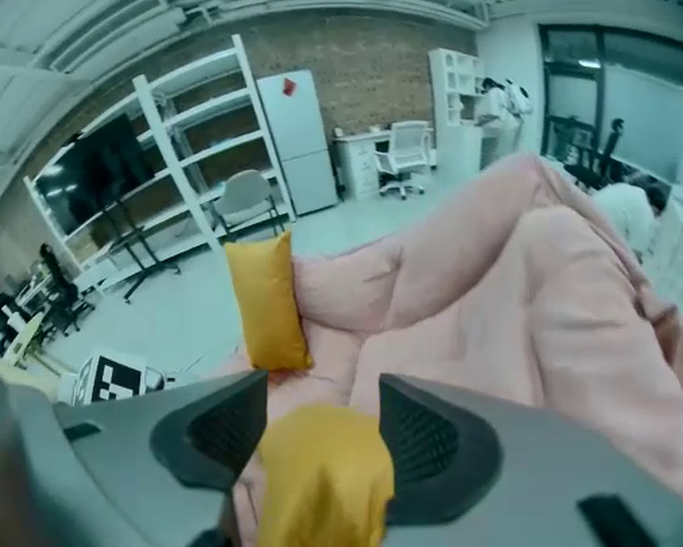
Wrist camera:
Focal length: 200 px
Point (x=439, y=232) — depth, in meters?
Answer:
0.333 m.
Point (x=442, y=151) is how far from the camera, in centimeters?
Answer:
283.9 cm.
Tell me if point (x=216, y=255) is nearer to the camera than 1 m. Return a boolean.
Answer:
False
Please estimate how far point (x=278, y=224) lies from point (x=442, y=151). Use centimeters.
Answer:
276.1 cm.
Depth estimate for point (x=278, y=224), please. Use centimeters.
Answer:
230.5 cm.
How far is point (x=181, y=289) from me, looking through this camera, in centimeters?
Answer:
162.3 cm.
